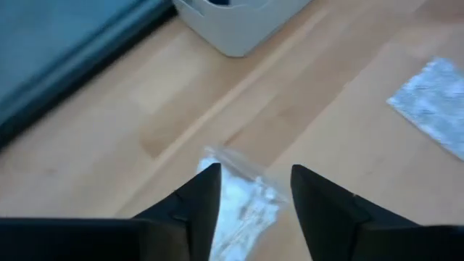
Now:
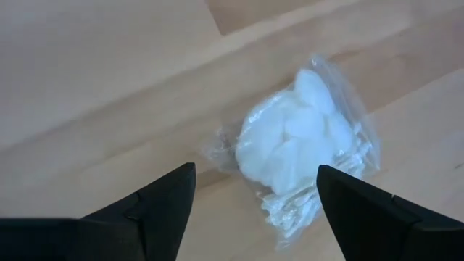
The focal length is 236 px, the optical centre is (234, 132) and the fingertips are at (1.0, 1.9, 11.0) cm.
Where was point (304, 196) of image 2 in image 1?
[227, 248]
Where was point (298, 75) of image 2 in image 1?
[198, 166]
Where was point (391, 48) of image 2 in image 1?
[270, 113]
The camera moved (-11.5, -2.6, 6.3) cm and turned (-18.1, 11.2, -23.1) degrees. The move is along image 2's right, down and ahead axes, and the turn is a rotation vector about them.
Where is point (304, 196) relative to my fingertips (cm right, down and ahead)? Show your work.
Match in image 1: (227, 248)
Lens distortion: small
With the camera's turn undone = (227, 248) rotated by (18.1, -11.2, 23.1) degrees = (155, 150)
Parallax in x = 155 - 304 = -149 px
Pixels from centre = 155 - 234 = -79 px
Depth = (focal length × move right - pixels from centre × move ahead) / parallax = (236 × (-11.5) - (-79) × 6.3) / (-149) = (-2714 - (-497.7)) / (-149) = -2216.3 / (-149) = 14.9 cm
Right of the camera = (x - centre x) × depth / focal length = (304 - 234) × 14.9 / 236 = 4.4 cm
Down from the camera = (y - centre y) × depth / focal length = (196 - 132) × 14.9 / 236 = 4.0 cm
Offset = (right, down, depth) - fingertips = (4.4, 4.0, 14.9) - (1.0, 1.9, 11.0) = (3.4, 2.1, 3.9) cm
Between the fingers? no
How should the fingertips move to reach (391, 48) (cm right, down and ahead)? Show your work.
Match in image 1: (270, 113)
Lens distortion: small
With the camera's turn undone = (270, 113) rotated by (18.1, -11.2, 23.1) degrees = (246, 44)
Parallax in x = 246 - 391 = -145 px
Pixels from centre = 246 - 234 = 12 px
Depth = (focal length × move right - pixels from centre × move ahead) / parallax = (236 × (-11.5) - 12 × 6.3) / (-145) = (-2714 - 75.6) / (-145) = -2789.6 / (-145) = 19.2 cm
Right of the camera ≈ 13.0 cm
Down from the camera ≈ -6.9 cm
Offset = (right, down, depth) - fingertips = (13.0, -6.9, 19.2) - (1.0, 1.9, 11.0) = (12.0, -8.8, 8.2) cm
Between the fingers? no
